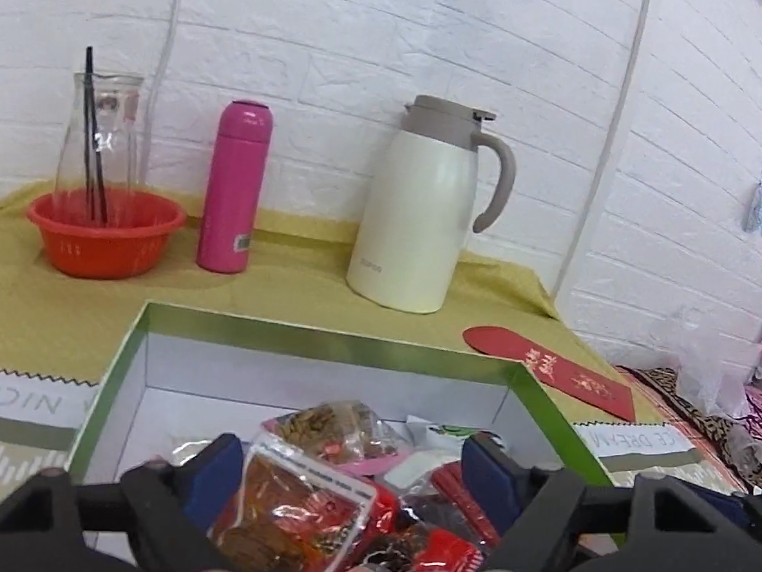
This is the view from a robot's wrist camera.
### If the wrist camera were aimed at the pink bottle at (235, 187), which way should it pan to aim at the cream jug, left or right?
right

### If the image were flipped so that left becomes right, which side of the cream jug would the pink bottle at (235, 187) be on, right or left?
right

